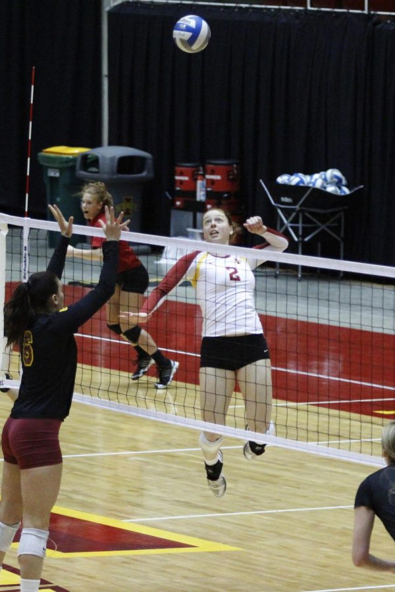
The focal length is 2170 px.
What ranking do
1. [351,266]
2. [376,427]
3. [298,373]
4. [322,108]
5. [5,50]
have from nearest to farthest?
1. [351,266]
2. [376,427]
3. [298,373]
4. [322,108]
5. [5,50]

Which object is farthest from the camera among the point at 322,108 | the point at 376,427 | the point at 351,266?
the point at 322,108

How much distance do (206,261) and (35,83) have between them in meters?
23.2

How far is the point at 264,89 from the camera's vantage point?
31.3 metres

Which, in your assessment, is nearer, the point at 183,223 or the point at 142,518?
the point at 142,518

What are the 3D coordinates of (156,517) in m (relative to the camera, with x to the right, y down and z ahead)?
(-0.26, 1.39, 13.67)

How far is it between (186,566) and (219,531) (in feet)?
3.85

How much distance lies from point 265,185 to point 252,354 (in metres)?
17.3

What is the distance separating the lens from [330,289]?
96.6 feet

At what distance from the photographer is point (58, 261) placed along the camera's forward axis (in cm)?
1127

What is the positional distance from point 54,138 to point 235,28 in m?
6.14

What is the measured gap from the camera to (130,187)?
106ft

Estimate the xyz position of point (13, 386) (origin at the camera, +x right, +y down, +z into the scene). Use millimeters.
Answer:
(-1168, 575, 13798)

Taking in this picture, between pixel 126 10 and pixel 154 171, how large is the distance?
2538 mm

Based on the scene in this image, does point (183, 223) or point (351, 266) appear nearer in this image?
point (351, 266)

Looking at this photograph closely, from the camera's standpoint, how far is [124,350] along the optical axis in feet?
76.0

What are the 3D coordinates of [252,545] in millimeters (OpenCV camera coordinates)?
(323, 1470, 12783)

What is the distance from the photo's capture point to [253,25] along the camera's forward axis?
31136mm

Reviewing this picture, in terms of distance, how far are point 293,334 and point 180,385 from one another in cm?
430

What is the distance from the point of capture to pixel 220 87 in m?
32.3

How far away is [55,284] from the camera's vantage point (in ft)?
33.6

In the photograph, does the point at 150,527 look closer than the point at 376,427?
Yes

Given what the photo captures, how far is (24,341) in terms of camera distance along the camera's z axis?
10.2 m
